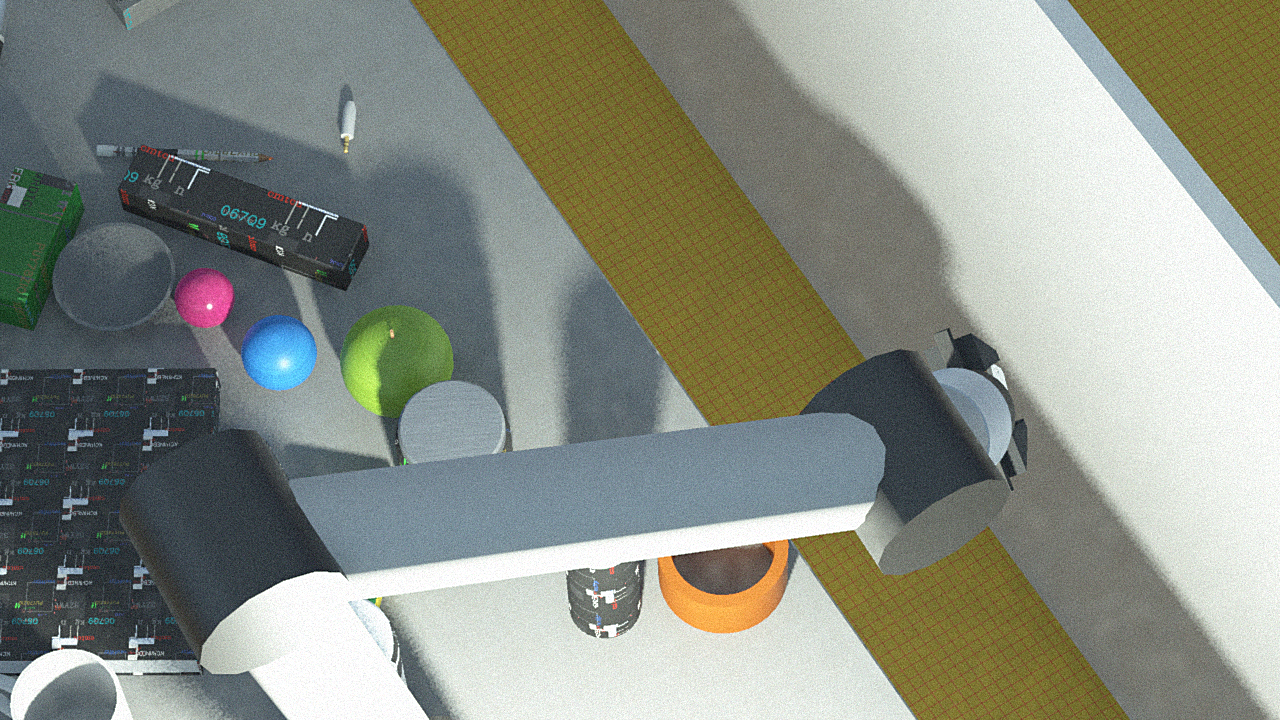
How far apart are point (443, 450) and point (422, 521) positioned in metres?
0.598

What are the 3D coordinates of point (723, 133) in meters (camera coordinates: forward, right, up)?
(3.697, 0.079, 0.214)

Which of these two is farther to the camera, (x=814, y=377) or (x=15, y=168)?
(x=814, y=377)

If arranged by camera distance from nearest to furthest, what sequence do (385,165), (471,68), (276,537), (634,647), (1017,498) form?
(276,537) → (634,647) → (385,165) → (1017,498) → (471,68)

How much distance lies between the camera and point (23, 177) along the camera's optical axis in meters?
2.988

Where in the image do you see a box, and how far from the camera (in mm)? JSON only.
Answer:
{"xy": [33, 240], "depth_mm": 2963}

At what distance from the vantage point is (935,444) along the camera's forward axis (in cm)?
233.9

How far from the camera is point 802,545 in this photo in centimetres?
356.7

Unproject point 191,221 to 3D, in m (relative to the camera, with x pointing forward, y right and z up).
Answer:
(2.991, -0.343, 0.106)

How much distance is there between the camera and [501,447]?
2809 millimetres

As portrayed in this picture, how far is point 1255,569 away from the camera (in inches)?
118.19

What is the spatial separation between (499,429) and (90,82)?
50.5 centimetres

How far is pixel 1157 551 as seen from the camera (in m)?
3.186

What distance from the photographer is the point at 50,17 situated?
122.32 inches

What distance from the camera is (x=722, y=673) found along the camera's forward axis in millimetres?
2837

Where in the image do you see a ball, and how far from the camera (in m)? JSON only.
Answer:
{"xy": [279, 352], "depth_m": 2.905}

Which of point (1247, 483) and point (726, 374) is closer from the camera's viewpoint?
point (1247, 483)

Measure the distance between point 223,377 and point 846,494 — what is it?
768 millimetres

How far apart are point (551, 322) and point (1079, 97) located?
0.440 meters
